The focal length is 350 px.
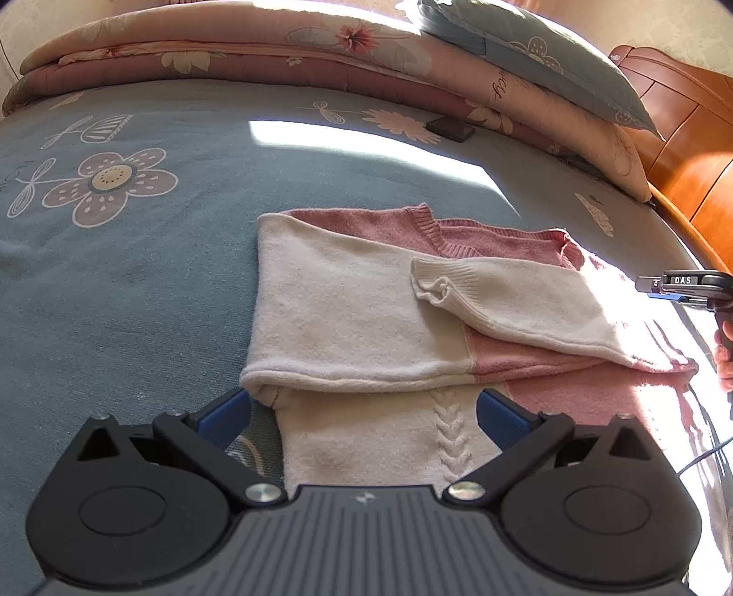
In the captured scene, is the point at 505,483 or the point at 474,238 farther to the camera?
the point at 474,238

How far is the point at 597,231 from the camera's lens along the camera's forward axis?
47.5cm

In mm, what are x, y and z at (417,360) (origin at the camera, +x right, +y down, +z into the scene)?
(32, 39, 216)

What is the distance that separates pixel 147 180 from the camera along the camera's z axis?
30.1 cm

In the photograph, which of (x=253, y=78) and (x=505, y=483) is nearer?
(x=505, y=483)

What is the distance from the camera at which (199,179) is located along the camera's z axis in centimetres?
31.5

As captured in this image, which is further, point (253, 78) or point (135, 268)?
point (253, 78)

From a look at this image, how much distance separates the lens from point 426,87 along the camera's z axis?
659mm

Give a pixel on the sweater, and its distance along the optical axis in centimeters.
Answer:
[350,312], 22.9 centimeters

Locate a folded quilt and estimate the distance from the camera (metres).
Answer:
(276, 51), 0.595 metres

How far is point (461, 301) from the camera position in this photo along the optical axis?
0.811 ft

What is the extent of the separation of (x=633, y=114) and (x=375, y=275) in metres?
0.877

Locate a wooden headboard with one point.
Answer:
[685, 149]

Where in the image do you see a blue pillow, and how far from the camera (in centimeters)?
(531,51), 55.4 centimeters

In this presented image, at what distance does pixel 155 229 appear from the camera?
253mm

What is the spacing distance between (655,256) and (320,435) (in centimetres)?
71.4

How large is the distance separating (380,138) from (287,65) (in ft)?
1.169

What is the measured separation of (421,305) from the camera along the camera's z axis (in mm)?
251

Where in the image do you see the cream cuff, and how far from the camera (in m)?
[434,286], 0.264 m

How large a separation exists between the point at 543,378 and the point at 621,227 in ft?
1.735

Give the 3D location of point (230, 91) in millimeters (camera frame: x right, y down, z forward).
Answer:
(-262, -404, 552)

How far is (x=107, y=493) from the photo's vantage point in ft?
0.154
